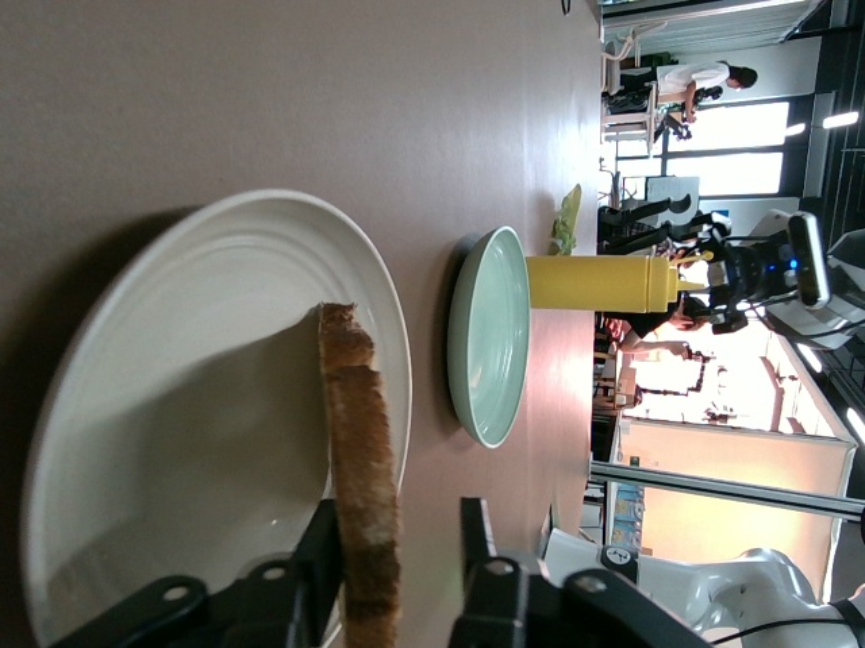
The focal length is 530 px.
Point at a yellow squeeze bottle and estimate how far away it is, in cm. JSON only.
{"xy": [626, 284], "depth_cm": 58.8}
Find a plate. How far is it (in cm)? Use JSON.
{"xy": [179, 455], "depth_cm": 17.8}
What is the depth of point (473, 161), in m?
0.469
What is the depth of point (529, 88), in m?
0.647
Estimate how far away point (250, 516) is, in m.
0.211
